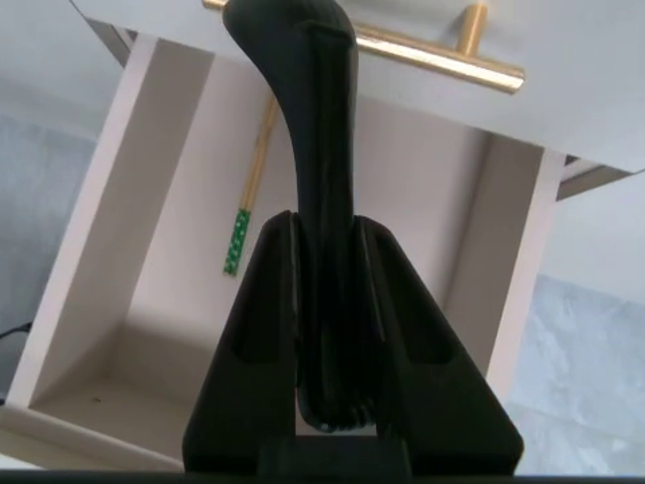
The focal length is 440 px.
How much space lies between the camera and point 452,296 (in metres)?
0.473

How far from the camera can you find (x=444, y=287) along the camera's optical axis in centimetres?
48.5

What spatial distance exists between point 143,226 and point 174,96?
13.1 cm

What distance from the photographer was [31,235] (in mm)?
845

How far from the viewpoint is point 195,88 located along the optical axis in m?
0.449

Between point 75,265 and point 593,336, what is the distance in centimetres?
91.2

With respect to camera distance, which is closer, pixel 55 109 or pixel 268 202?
pixel 268 202

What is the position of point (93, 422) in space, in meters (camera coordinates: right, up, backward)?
(-0.183, -0.144, -0.335)

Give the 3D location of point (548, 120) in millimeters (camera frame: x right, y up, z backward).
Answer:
(154, 84, -311)

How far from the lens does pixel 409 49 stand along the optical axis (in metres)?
0.218

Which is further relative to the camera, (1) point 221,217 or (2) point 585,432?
(2) point 585,432

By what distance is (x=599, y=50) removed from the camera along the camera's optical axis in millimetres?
228

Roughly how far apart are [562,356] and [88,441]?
847mm

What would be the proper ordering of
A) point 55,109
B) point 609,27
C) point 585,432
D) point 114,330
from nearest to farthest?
1. point 609,27
2. point 114,330
3. point 55,109
4. point 585,432

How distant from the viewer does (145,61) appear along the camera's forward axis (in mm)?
339

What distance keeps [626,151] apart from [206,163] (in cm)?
37.5

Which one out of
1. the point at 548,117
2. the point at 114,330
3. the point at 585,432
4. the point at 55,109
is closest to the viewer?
the point at 548,117

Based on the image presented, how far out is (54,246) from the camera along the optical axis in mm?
843

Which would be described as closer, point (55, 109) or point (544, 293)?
point (55, 109)

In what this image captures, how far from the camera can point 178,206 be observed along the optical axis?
0.467 metres

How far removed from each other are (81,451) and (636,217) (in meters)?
0.548

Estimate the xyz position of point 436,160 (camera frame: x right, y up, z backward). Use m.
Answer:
(0.124, 0.091, -0.496)

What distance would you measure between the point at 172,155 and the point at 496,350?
355 millimetres
